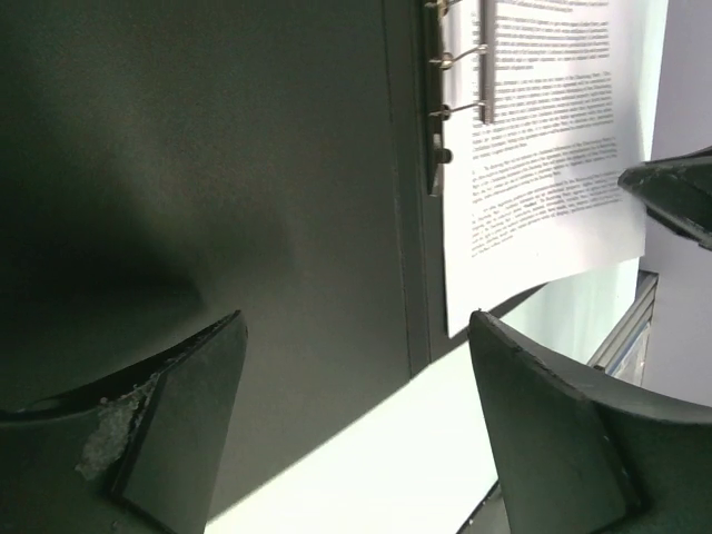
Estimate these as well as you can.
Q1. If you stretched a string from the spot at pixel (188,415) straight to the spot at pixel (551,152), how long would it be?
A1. 31.7 centimeters.

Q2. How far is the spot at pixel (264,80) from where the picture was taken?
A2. 16.2 centimeters.

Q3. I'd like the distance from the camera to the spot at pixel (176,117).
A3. 14.4 centimeters.

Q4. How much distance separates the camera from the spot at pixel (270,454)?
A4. 20.3 centimeters.

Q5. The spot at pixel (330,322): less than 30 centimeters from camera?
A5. Yep.

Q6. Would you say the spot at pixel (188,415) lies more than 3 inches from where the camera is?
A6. Yep.

